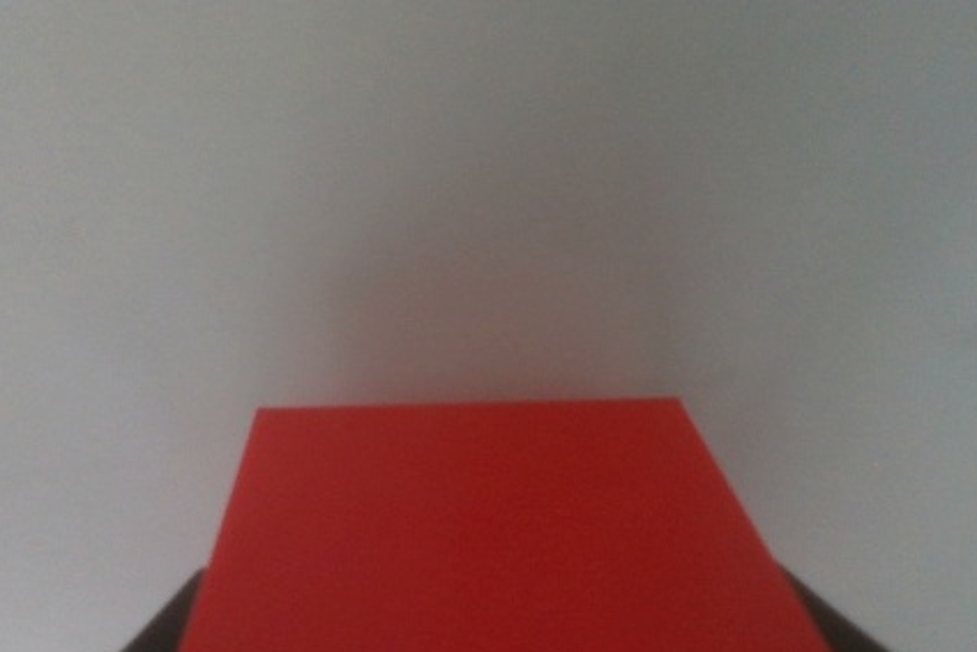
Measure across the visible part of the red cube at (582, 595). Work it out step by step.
True size ≈ 5.2 cm
Opposite edges: (199, 595), (793, 595)
Size in the image = 793 - 199 = 594 px
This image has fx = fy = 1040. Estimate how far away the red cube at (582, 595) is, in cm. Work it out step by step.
Depth = focal length × true size / size in the image = 1040 × 5.2 / 594 = 9.1 cm
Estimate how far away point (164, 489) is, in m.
0.136
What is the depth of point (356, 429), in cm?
11.9
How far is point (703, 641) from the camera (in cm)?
8.4
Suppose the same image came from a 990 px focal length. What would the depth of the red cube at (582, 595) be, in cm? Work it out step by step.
Depth = focal length × true size / size in the image = 990 × 5.2 / 594 = 8.7 cm
